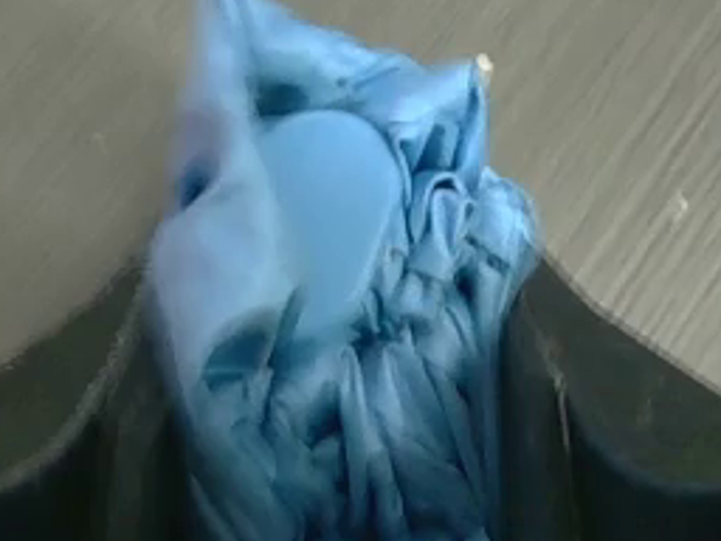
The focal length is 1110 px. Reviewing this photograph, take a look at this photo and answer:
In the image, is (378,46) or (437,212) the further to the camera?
(378,46)

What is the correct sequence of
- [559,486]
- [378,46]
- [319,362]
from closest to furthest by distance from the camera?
[559,486]
[319,362]
[378,46]

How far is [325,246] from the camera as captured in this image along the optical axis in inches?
4.33

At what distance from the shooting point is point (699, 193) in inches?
11.64

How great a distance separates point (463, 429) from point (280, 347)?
0.063 feet

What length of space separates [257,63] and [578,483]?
0.187 feet

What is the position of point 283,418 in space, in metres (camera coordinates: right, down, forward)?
(-0.007, 0.013, 0.106)

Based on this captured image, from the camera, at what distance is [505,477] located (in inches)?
4.39

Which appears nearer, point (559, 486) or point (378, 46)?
point (559, 486)

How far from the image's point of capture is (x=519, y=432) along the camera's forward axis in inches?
3.97

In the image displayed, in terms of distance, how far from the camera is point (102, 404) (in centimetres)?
8.8

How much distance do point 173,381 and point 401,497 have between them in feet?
0.08

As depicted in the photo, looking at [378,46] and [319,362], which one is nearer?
[319,362]

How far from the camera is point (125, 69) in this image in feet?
0.90

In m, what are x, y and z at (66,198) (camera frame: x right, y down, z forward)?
(-0.072, -0.018, 0.273)

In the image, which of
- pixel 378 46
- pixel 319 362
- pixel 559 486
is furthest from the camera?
pixel 378 46

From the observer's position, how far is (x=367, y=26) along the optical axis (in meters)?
0.28

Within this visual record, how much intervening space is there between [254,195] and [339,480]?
28mm

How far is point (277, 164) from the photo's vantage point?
11.2cm

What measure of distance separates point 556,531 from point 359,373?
0.03 metres

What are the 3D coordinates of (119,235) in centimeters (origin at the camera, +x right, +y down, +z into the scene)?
(-5.9, -0.9, 27.5)

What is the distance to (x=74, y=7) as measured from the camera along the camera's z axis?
273 mm

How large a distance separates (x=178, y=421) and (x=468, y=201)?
0.04 m
